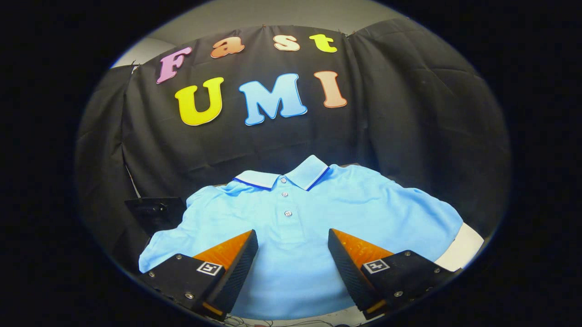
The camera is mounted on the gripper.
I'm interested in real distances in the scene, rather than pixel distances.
The direct distance between the spot at pixel <279, 95> and the spot at pixel <218, 134> works out to 40.8cm.
Weighing the spot at pixel <279, 95> against the spot at pixel <345, 149> for camera distance, the nearer is the spot at pixel <279, 95>.
Seen from the camera, the spot at pixel <197, 160> lies at a depth of 73.5cm.
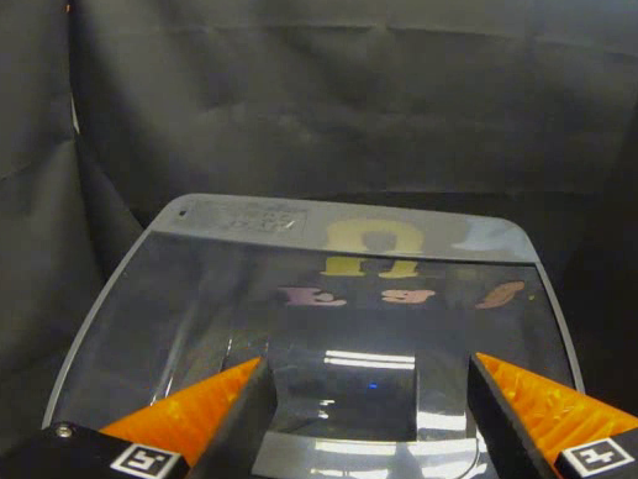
The direct distance between the spot at pixel <105, 395> and the spot at pixel <527, 468> works out to 30.3cm.
Weighing the spot at pixel <186, 27> against the spot at pixel <623, 340> for camera distance, the nearer is the spot at pixel <623, 340>.
Seen from the camera, the spot at pixel <261, 129> lies at a depth of 71.6cm.
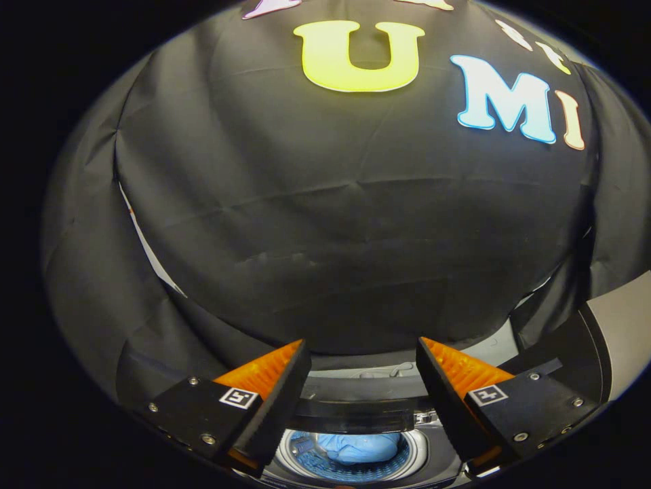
The direct distance between the spot at pixel <425, 233> and the spot at pixel <249, 117> works out to 54.6cm.
Weighing the spot at pixel <271, 316> against the spot at pixel <485, 214> for camera distance, the nearer is the spot at pixel <485, 214>.
Seen from the camera, the spot at pixel <491, 242> lies at a depth of 55.2cm.
